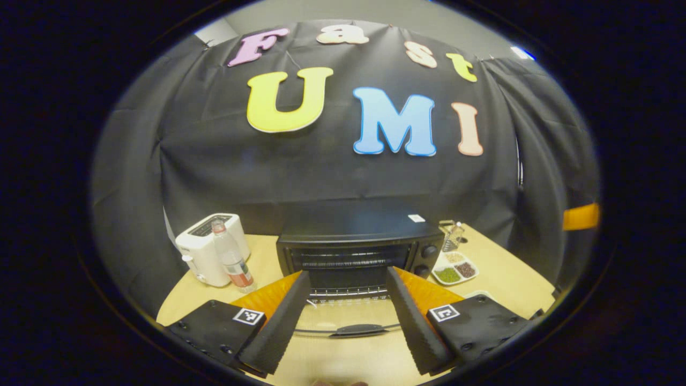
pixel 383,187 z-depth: 67.0 cm
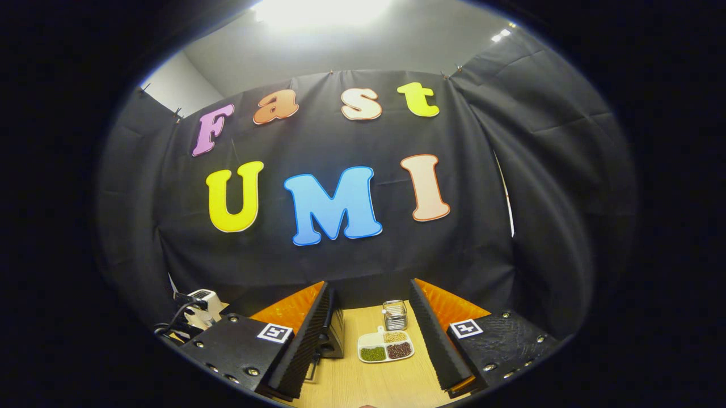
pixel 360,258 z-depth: 70.4 cm
